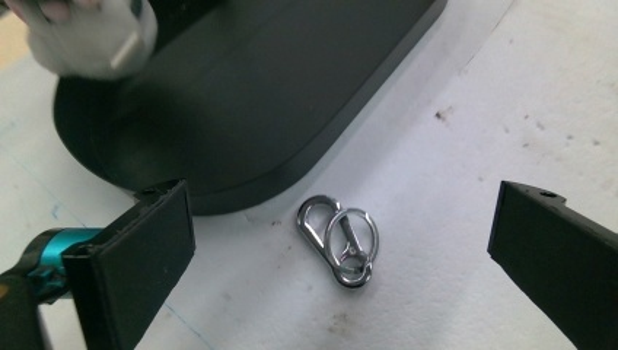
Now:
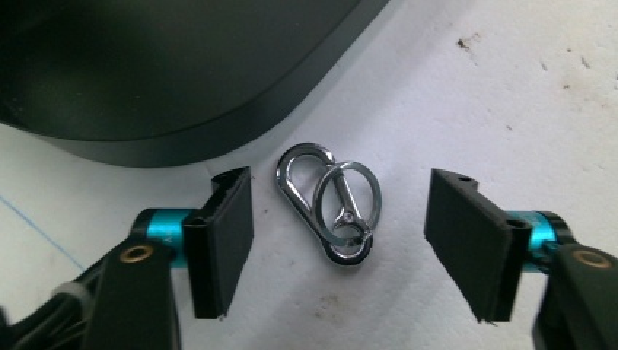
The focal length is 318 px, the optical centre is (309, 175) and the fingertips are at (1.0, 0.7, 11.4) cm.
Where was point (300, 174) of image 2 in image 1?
[316, 218]
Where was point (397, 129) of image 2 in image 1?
[390, 182]
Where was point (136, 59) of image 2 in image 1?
[195, 135]
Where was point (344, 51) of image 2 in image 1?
[348, 125]
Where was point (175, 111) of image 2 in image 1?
[222, 174]
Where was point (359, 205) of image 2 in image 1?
[361, 242]
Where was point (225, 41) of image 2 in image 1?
[259, 121]
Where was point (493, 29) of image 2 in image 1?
[463, 103]
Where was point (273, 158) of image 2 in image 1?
[295, 206]
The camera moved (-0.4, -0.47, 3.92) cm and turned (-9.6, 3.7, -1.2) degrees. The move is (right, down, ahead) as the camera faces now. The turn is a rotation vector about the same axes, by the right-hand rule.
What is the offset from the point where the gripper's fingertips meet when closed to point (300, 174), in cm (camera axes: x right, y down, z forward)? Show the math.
Same point in image 1: (316, 218)
Lens distortion: small, but the shift is too small to rely on once the turn is undone
Depth ≈ 12.3 cm
Right of the camera = (x - centre x) × depth / focal length = (300 - 309) × 12.3 / 318 = -0.3 cm
Down from the camera = (y - centre y) × depth / focal length = (174 - 175) × 12.3 / 318 = 0.0 cm
From the fingertips = (right, down, depth) - fingertips = (-0.3, 0.0, 12.3) - (1.0, 0.7, 11.4) = (-1.3, -0.7, 0.9) cm
If I closed now, would that point be between the fingertips? maybe
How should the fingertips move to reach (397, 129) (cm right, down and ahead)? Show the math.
Same point in image 1: (390, 182)
Lens distortion: small
Corrected for the turn = (390, 182) rotated by (9.6, -3.7, 1.2) degrees = (369, 130)
Shift in x = 369 - 397 = -28 px
Pixels from centre = 369 - 309 = 60 px
Depth = (focal length × move right - pixels from centre × move ahead) / shift = (318 × (-0.4) - 60 × 3.92) / (-28) = (-127.2 - 235.2) / (-28) = -362.4 / (-28) = 12.9 cm
Right of the camera = (x - centre x) × depth / focal length = (397 - 309) × 12.9 / 318 = 3.6 cm
Down from the camera = (y - centre y) × depth / focal length = (129 - 175) × 12.9 / 318 = -1.9 cm
From the fingertips = (right, down, depth) - fingertips = (3.6, -1.9, 12.9) - (1.0, 0.7, 11.4) = (2.6, -2.6, 1.5) cm
If I closed now, would that point be between the fingertips? no
